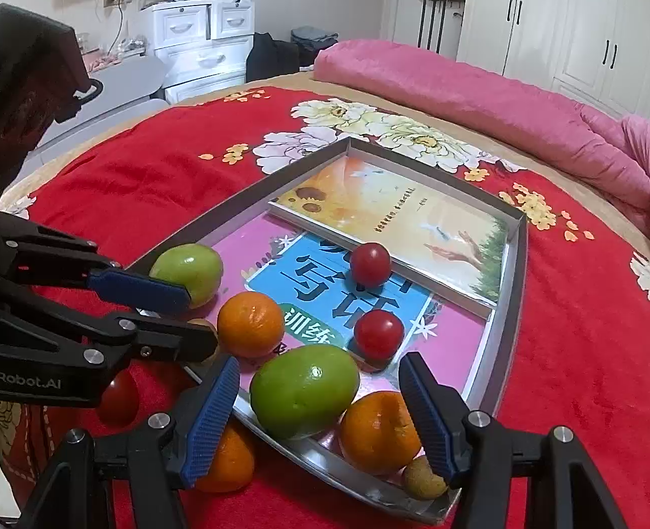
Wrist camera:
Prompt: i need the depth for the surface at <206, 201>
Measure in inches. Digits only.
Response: 11

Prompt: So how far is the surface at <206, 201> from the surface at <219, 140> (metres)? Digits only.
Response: 0.13

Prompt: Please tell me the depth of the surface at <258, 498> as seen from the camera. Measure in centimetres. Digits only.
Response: 12

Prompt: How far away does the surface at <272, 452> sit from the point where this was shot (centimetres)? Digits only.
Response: 14

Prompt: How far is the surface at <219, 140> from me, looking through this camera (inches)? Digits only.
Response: 14

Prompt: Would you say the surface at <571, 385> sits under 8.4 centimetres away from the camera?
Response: no

